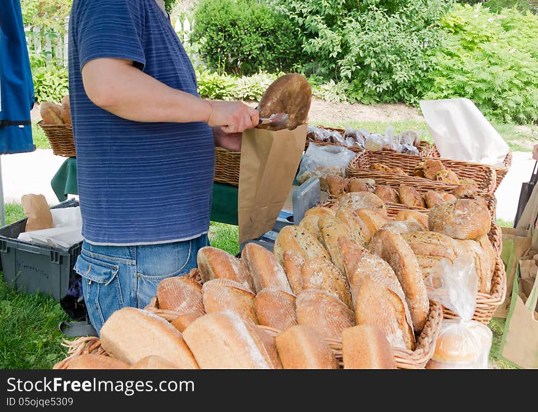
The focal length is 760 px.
closer to viewer the brown paper bag at pixel (266, 177) vs the wicker basket at pixel (334, 344):
The wicker basket
distance the clear plastic bag at pixel (460, 330) to the wicker basket at pixel (334, 344):
0.29 m
true distance the brown paper bag at pixel (266, 177) to the crusty bread loaf at pixel (404, 272):
0.57 m
distance camera to the clear plastic bag at pixel (460, 330):
1.45 m
